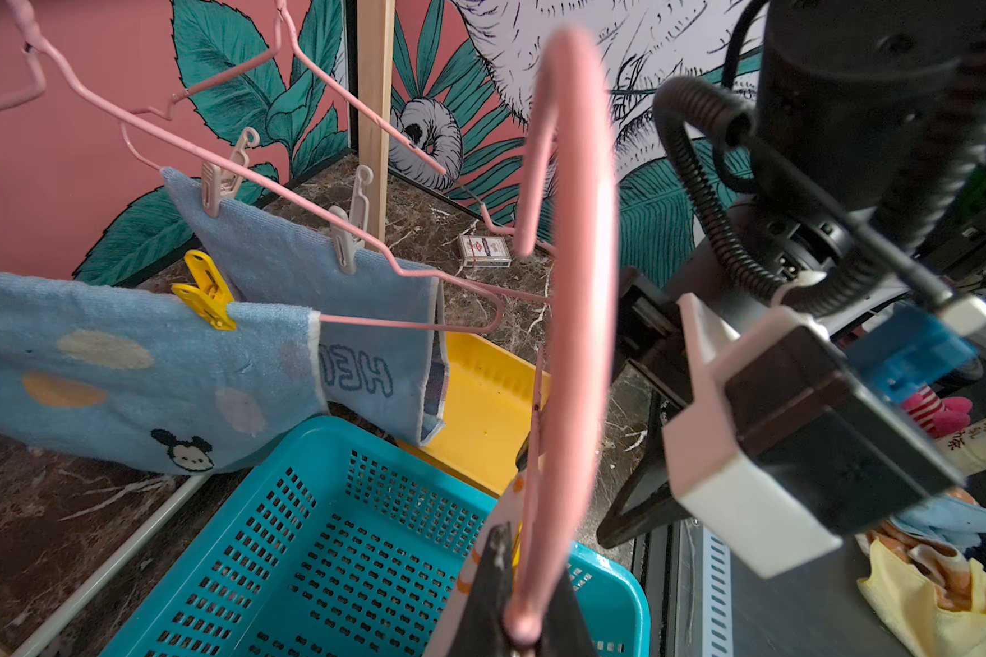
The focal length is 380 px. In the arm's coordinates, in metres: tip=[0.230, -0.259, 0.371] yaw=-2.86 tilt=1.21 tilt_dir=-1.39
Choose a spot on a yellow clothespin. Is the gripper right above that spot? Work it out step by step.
Yellow clothespin: pixel (207, 297)
Spot straight below the gripper: (421, 645)
Error right in the picture ≈ -0.162 m
Error up in the picture ≈ 0.132 m
Picture right, in the arm's axes = (cos(yaw), sin(yaw)) = (cos(-2.86), sin(-2.86)) = (-0.961, -0.278)
Picture up, in the arm's axes = (-sin(yaw), cos(yaw)) = (0.278, -0.961)
Move = error right × picture right + error up × picture up = -0.162 × (-0.961, -0.278) + 0.132 × (0.278, -0.961) = (0.192, -0.082) m
Goal = tip + move = (0.230, -0.259) + (0.192, -0.082) = (0.422, -0.341) m
Length of the move = √(0.192² + (-0.082)²) = 0.209 m
Lined up (within 0.02 m)? 0.209 ≥ 0.02, so no
